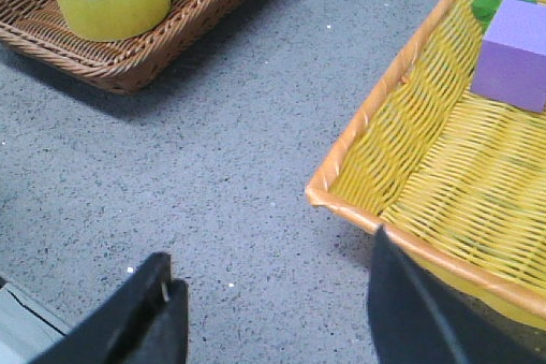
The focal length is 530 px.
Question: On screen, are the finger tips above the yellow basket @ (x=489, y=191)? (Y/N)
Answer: N

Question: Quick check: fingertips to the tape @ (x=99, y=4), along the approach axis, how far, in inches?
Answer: Approximately 16.0 in

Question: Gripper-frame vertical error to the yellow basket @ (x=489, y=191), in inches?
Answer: 3.9 in down

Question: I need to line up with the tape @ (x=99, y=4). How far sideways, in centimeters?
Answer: 15.9 cm to the left

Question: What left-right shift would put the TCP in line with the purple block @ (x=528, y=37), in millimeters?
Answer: 198 mm to the right

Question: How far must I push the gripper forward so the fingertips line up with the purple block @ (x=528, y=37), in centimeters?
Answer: Approximately 31.5 cm

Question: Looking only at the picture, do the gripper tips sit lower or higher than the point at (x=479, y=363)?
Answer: Higher

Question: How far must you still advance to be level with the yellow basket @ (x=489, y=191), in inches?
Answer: Approximately 9.9 in

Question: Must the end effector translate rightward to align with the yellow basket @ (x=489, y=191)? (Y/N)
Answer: Y

